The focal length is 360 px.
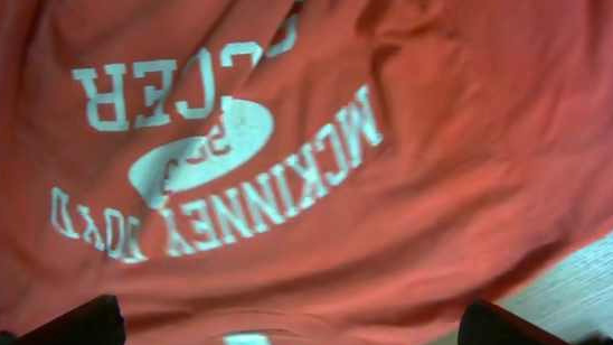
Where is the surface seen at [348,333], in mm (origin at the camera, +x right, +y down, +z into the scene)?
(35, 134, 300)

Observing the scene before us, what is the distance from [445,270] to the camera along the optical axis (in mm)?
281

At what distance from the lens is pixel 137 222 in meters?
0.298

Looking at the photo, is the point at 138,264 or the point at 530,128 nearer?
the point at 530,128

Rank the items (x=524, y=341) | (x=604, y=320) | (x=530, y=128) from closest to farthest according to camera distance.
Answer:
(x=524, y=341) → (x=530, y=128) → (x=604, y=320)

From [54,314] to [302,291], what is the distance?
0.240m

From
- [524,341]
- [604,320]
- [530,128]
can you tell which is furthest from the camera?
[604,320]

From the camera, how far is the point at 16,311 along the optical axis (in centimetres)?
33.0

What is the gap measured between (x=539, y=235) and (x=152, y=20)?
32.4 centimetres

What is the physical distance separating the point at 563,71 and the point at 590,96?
0.99 inches

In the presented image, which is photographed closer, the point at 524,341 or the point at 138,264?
the point at 524,341

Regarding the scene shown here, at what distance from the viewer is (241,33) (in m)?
0.260

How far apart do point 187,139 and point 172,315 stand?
15.8 centimetres

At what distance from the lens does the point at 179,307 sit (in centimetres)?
31.1

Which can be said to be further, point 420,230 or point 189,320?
point 189,320

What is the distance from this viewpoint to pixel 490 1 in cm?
24.1

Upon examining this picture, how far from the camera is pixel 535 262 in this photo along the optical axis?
273 millimetres

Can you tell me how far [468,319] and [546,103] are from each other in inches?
8.48

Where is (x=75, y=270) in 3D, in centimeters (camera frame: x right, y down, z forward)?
(-20.8, 8.8, 31.4)

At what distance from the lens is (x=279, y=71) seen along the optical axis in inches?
10.35

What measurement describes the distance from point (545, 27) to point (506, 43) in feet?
0.080

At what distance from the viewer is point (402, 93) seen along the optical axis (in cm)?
25.8

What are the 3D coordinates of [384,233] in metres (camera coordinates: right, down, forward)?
(0.059, 0.047, 0.280)
